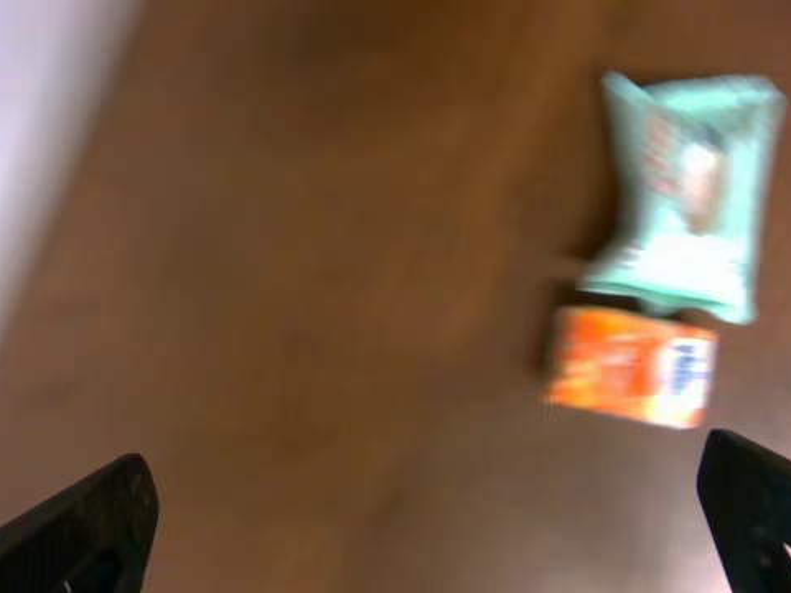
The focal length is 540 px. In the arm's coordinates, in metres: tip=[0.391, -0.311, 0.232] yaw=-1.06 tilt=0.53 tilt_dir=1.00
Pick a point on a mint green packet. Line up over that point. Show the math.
Mint green packet: at (688, 188)
Where the gripper would land: (519, 367)
Offset right in the image ≈ 0.091 m
Offset up in the image ≈ 0.101 m
Image right, in the arm's axes = (cos(yaw), sin(yaw)) = (cos(-1.06), sin(-1.06)) = (0.489, -0.872)
Image up, in the arm's axes = (-sin(yaw), cos(yaw)) = (0.872, 0.489)
Move = offset right * image right + offset up * image up = 0.091 * (0.489, -0.872) + 0.101 * (0.872, 0.489) = (0.133, -0.030) m
Goal = tip + move = (0.391, -0.311) + (0.133, -0.030) = (0.524, -0.341) m
Length of the move = sqrt(0.133^2 + (-0.030)^2) = 0.136 m
Lined up before moving (within 0.02 m)? 0.136 >= 0.02, so no
